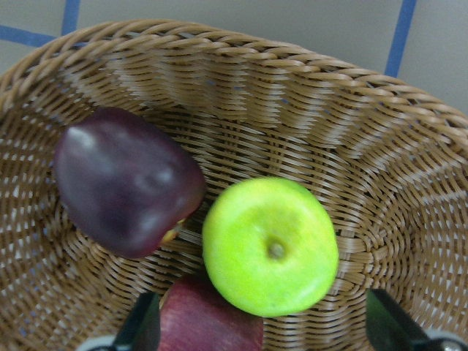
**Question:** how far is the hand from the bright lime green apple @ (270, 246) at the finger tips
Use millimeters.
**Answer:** 38 mm

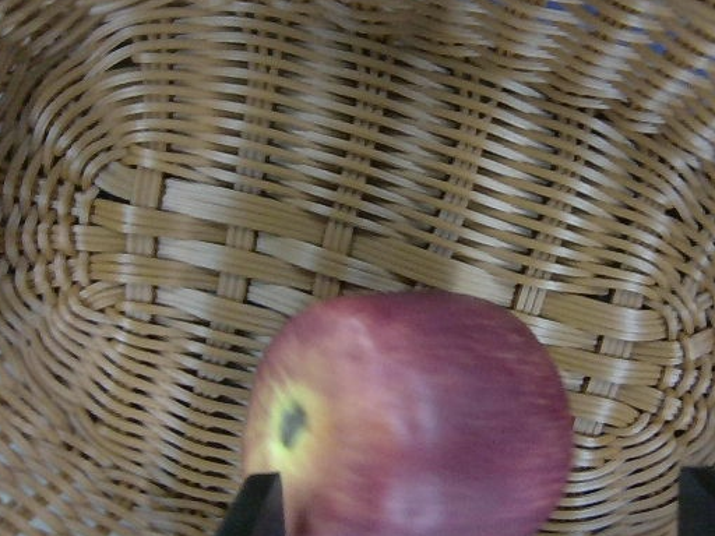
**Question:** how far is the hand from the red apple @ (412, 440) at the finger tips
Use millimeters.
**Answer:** 21 mm

